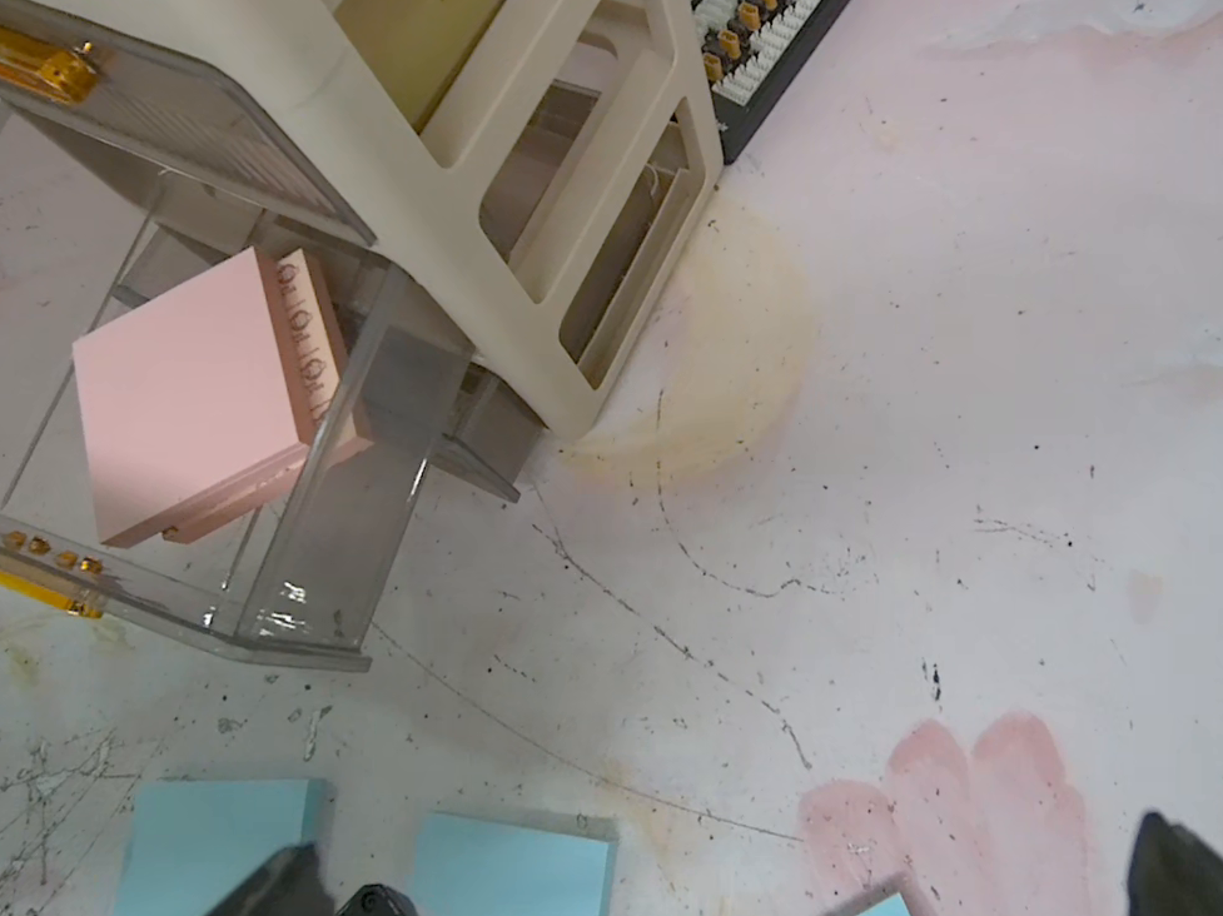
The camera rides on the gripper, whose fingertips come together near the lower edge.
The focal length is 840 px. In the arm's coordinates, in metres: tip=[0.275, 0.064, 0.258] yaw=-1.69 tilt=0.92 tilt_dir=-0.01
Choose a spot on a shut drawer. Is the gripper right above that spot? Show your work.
Shut drawer: at (118, 101)
Going straight down, the gripper lands at: (820, 861)
Error right in the picture: about -0.178 m
Error up in the picture: about 0.177 m
Picture right, in the arm's axes = (cos(yaw), sin(yaw)) = (cos(-1.69), sin(-1.69)) = (-0.119, -0.993)
Picture up, in the arm's axes = (-sin(yaw), cos(yaw)) = (0.993, -0.119)
Move = error right * picture right + error up * picture up = -0.178 * (-0.119, -0.993) + 0.177 * (0.993, -0.119) = (0.197, 0.156) m
Target = tip + move = (0.275, 0.064) + (0.197, 0.156) = (0.472, 0.220) m
Distance to move = sqrt(0.197^2 + 0.156^2) = 0.251 m
Lined up (within 0.02 m)? 0.251 >= 0.02, so no
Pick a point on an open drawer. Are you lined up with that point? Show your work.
Open drawer: at (337, 477)
Going straight down, the gripper lands at: (820, 861)
Error right in the picture: about -0.128 m
Error up in the picture: about 0.093 m
Picture right, in the arm's axes = (cos(yaw), sin(yaw)) = (cos(-1.69), sin(-1.69)) = (-0.119, -0.993)
Picture up, in the arm's axes = (-sin(yaw), cos(yaw)) = (0.993, -0.119)
Move = error right * picture right + error up * picture up = -0.128 * (-0.119, -0.993) + 0.093 * (0.993, -0.119) = (0.108, 0.116) m
Target = tip + move = (0.275, 0.064) + (0.108, 0.116) = (0.383, 0.180) m
Distance to move = sqrt(0.108^2 + 0.116^2) = 0.158 m
Lined up (within 0.02 m)? 0.158 >= 0.02, so no
